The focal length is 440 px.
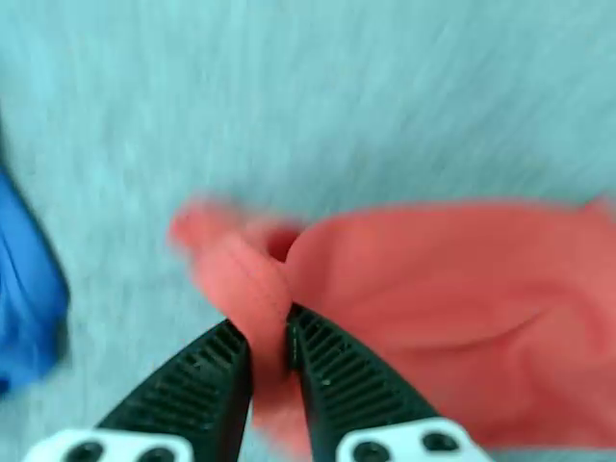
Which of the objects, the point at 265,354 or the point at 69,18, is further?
the point at 69,18

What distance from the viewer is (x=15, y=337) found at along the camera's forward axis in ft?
0.651

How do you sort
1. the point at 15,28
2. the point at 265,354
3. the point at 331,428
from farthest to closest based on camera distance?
the point at 15,28
the point at 265,354
the point at 331,428

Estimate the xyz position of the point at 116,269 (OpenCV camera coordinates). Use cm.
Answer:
(-8.8, 2.1, 21.5)

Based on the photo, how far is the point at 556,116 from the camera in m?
0.223

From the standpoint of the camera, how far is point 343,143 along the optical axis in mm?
218

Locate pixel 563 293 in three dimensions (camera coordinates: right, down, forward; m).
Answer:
(0.104, 0.026, 0.172)

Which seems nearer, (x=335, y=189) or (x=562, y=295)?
(x=562, y=295)

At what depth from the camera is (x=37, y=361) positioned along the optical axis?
8.07 inches

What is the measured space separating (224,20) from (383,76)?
0.273ft

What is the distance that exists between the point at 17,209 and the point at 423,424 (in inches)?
7.98

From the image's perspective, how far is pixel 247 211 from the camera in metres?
0.217

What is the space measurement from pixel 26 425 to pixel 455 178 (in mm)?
246

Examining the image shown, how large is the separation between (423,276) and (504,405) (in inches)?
2.33

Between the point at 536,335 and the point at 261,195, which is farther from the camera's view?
the point at 261,195

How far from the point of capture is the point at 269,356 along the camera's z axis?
0.388 feet

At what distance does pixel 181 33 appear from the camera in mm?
215

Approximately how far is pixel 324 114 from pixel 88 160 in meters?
0.118

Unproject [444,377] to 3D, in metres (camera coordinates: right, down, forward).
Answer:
(0.057, 0.060, 0.173)

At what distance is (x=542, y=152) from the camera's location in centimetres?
22.3

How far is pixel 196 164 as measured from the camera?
21.5 centimetres

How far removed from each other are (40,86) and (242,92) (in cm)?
9.6

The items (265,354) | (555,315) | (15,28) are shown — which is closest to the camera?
(265,354)
